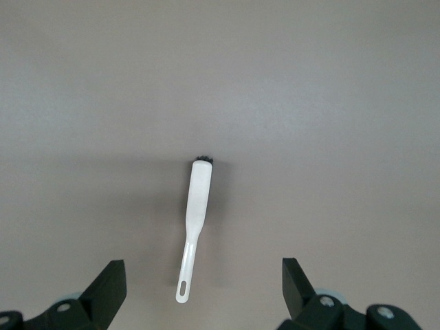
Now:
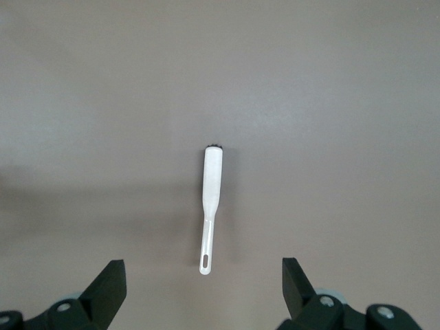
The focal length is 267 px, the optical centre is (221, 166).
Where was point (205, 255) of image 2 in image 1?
[184, 281]
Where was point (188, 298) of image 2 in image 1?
[164, 320]
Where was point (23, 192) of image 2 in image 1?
out of view
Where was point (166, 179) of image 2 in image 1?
[148, 190]
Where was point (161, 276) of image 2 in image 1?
[135, 295]
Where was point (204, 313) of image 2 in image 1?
out of view
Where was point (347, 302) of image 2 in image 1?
on the gripper
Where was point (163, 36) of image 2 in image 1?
[154, 27]
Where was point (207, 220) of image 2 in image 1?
[189, 243]
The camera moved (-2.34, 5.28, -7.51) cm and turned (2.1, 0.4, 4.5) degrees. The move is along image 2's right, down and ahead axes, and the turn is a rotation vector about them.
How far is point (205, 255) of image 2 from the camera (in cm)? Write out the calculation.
Match in image 1: (184, 281)
Lens distortion: small
Without the rotation = (184, 281) rotated by (-2.1, -0.4, -4.5) degrees = (191, 296)
Shift in y = 296 - 255 = 41 px
Pixels from centre = 296 - 166 = 130 px
Depth = (focal length · move down - pixels from centre · move ahead) / shift = (267 · 5.28 - 130 · (-7.51)) / 41 = (1409.76 - (-976.3)) / 41 = 2386.06 / 41 = 58.2 cm
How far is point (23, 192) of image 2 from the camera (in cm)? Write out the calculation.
Match in image 1: out of view, so can't triangulate
Depth by eye ≈ 63.8 cm
